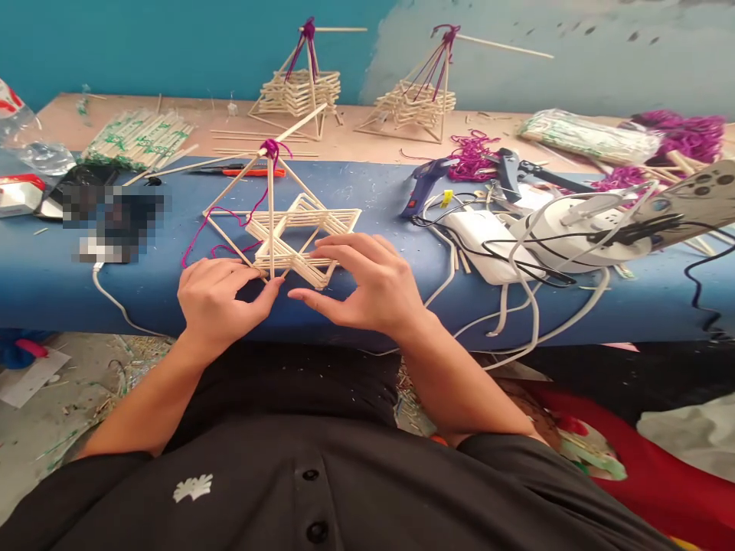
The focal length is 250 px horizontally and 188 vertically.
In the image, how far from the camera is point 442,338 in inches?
11.79

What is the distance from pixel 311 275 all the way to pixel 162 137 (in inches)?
18.25

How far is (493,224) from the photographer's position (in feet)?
1.448

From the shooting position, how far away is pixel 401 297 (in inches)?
9.95

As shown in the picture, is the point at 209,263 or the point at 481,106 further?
the point at 481,106

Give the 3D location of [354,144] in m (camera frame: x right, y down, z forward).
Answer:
(-0.029, -0.354, 0.524)

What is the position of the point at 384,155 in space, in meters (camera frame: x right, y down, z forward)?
(0.026, -0.313, 0.525)

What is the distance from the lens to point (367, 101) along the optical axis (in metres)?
0.658

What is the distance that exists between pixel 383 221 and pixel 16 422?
5.315 ft

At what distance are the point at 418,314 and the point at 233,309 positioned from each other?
186 millimetres

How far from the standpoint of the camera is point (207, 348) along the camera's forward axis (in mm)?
228

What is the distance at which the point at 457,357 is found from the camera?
12.12 inches

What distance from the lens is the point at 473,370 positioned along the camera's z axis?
32.1 cm

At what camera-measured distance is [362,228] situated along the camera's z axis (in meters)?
0.395

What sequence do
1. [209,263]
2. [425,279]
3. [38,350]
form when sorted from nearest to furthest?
[209,263] < [425,279] < [38,350]

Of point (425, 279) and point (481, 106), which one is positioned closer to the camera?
point (425, 279)

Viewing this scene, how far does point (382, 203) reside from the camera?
0.439 meters

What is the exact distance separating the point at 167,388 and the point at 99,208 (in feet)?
1.130

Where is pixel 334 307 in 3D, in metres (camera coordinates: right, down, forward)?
(-0.032, 0.041, 0.240)

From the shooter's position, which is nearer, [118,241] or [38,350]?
[118,241]

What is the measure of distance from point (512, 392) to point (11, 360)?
204.1 cm

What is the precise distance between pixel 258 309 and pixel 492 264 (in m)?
0.311

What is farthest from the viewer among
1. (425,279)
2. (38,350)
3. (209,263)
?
(38,350)
